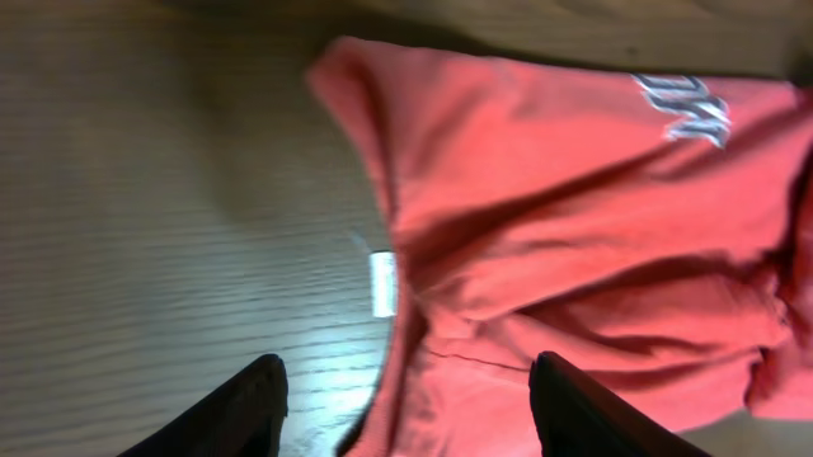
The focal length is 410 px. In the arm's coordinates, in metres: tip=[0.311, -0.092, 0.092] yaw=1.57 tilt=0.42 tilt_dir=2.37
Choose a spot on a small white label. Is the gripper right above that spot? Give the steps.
Small white label: at (382, 259)
Where the gripper would land: (341, 267)
Gap right in the image ≈ 0.020 m
Gap up in the image ≈ 0.003 m
Image right, in the arm's axes = (cos(yaw), sin(yaw)) = (cos(1.57), sin(1.57)) = (0.001, 1.000)
Image up, in the arm's axes = (-sin(yaw), cos(yaw)) = (-1.000, 0.001)
Move = gap right · image right + gap up · image up = 0.020 · (0.001, 1.000) + 0.003 · (-1.000, 0.001) = (-0.003, 0.020) m
Target = tip + move = (0.311, -0.092) + (-0.003, 0.020) = (0.308, -0.072) m
Distance to move = √((-0.003)² + 0.020²) = 0.02022 m
Lined up (within 0.02 m)? 0.02022 ≥ 0.02, so no
